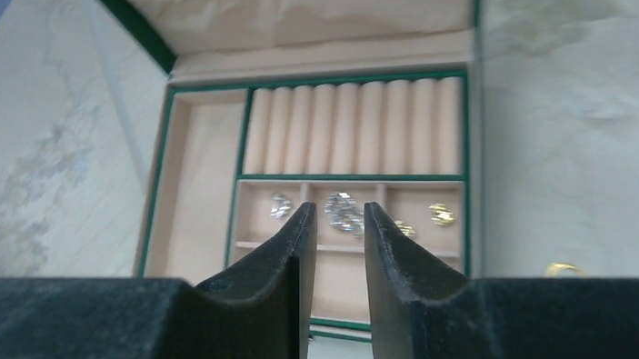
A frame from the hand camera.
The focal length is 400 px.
Query: If this photo were flipped top-to-bottom, on which side would the jewelry at column 442, row 214 appear, left or right?
Result: right
Query: If the gripper pulled the jewelry at column 442, row 214 sideways toward itself, which way would the jewelry at column 442, row 214 slide, left or right, from the camera's view?
Result: left
